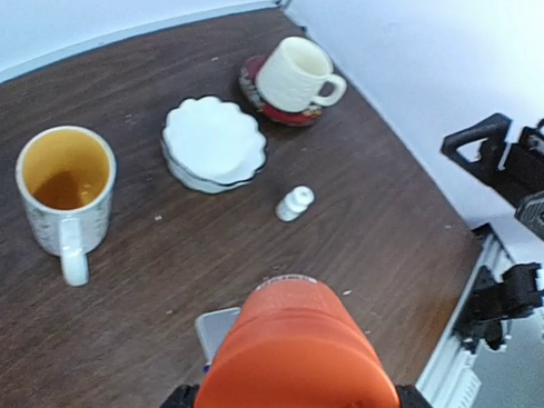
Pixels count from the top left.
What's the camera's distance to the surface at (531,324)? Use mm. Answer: 687 millimeters.
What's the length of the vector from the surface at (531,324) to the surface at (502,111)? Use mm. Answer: 487 millimeters.
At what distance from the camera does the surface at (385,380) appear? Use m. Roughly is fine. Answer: 0.08 meters.
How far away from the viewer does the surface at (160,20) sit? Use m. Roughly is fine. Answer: 0.59 meters.
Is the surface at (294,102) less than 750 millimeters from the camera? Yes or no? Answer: Yes.
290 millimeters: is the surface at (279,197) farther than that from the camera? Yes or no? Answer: Yes.
